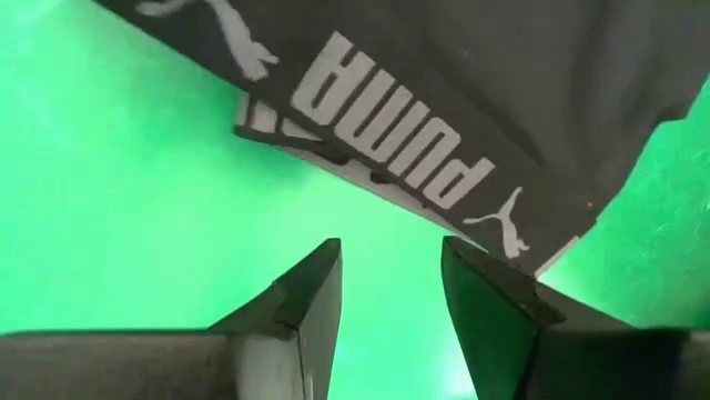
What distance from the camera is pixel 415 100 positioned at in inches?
4.59

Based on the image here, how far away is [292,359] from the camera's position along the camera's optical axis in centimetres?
5.4

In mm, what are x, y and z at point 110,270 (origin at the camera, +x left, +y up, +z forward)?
(91, -27, 133)

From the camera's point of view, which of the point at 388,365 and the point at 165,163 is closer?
the point at 165,163

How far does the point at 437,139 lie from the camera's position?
12.6cm

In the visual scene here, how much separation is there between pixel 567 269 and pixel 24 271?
245 mm

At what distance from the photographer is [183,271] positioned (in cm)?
14.0

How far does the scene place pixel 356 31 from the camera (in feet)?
0.336

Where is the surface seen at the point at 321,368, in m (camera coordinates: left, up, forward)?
(0.007, -0.037, 0.077)

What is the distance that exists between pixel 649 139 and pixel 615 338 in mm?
171

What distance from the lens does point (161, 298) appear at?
14.3cm

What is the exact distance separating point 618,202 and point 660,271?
7.9 centimetres

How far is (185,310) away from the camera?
5.85 inches

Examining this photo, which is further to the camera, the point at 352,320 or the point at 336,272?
the point at 352,320

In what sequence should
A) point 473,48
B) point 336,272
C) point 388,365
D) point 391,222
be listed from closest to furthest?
point 336,272
point 473,48
point 391,222
point 388,365

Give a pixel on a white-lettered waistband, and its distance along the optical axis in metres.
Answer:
(401, 132), 0.121 metres

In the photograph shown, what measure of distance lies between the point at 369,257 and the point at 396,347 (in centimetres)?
6.4

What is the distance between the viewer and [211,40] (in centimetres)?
8.7
